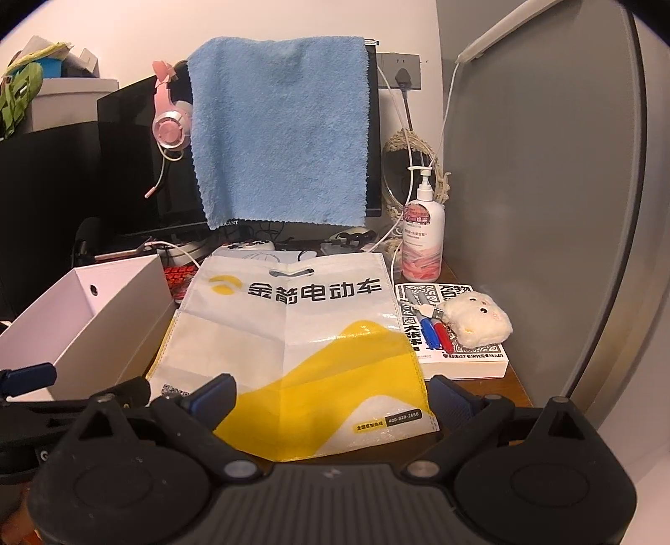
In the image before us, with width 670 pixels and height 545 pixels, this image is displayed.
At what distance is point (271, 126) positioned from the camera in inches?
19.11

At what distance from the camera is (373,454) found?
261 mm

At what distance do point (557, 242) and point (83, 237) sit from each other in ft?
2.536

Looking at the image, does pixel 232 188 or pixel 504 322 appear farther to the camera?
pixel 232 188

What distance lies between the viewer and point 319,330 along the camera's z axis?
40.0 centimetres

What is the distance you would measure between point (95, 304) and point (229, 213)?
0.320 m

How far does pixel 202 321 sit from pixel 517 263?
0.399 metres

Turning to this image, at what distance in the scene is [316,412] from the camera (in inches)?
11.41

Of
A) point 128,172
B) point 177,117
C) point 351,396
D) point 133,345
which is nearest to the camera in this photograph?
point 351,396

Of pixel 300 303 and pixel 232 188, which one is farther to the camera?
pixel 232 188

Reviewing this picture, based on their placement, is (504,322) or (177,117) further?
(177,117)

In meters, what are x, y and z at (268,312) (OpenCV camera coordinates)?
(-0.090, 0.012, 0.420)

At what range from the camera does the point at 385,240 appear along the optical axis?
609 mm

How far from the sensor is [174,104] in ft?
1.384

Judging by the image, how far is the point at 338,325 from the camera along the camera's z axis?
15.77 inches

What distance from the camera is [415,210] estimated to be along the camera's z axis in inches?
18.55

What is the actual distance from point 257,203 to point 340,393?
420 mm

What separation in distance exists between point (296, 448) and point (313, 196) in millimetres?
453

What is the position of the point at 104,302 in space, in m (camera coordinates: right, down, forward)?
(-0.424, -0.003, 0.460)

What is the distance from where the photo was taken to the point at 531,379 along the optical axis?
0.307m

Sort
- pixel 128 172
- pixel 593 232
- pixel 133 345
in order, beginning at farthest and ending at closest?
pixel 128 172, pixel 133 345, pixel 593 232

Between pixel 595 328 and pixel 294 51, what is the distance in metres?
0.597

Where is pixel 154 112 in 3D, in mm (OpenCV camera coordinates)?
(-359, -380, 458)
